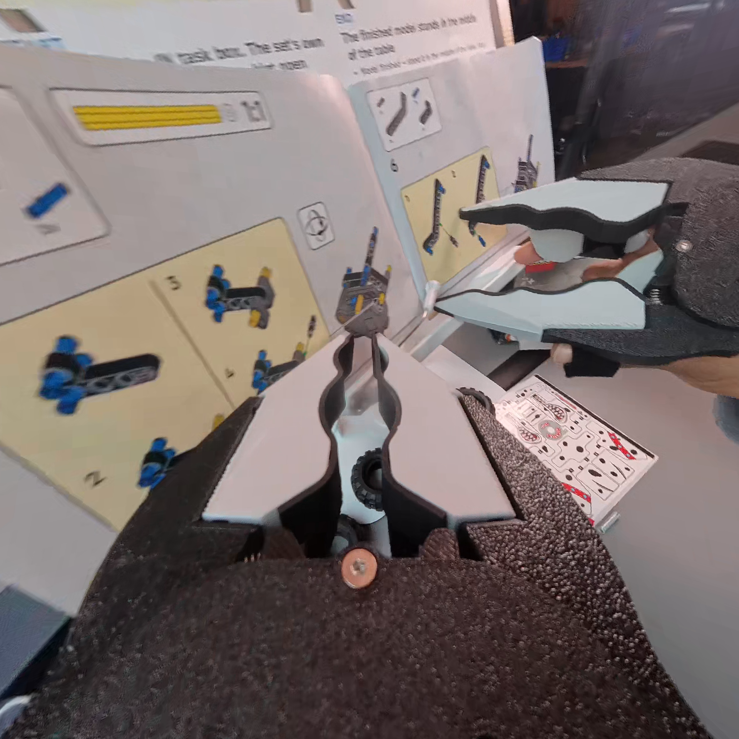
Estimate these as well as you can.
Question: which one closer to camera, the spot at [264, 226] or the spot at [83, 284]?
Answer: The spot at [83, 284].

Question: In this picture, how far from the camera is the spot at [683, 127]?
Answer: ~266.3cm.

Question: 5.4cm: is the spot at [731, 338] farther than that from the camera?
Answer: Yes.

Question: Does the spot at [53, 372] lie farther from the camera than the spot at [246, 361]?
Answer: No.

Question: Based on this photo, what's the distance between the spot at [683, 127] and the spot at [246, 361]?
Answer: ~427.5cm.

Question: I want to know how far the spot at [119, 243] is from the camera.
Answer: ~9.6cm.

